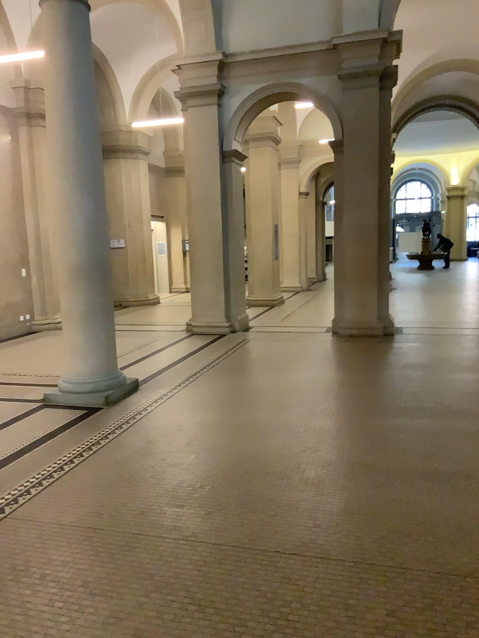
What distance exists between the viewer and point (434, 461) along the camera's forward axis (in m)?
3.67

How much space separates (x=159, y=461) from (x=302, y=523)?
1293mm

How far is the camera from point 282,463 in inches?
147

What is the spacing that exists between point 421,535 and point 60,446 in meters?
2.75

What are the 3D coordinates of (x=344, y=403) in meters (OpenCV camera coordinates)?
(0.98, 0.85, 4.93)

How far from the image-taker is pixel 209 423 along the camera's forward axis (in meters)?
4.58

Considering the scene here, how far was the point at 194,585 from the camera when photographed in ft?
7.97

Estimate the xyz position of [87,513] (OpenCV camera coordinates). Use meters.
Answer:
(-0.89, 1.18, 3.11)

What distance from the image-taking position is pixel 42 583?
248 centimetres

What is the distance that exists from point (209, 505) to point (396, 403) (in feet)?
7.74

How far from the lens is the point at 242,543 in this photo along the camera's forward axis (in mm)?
2756

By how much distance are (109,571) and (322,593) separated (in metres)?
1.01

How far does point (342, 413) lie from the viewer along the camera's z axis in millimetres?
4688

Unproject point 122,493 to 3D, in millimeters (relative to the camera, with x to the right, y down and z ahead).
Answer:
(-735, 1149, 3352)

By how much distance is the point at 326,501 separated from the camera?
3178 mm

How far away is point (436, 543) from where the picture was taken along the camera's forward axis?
269 centimetres
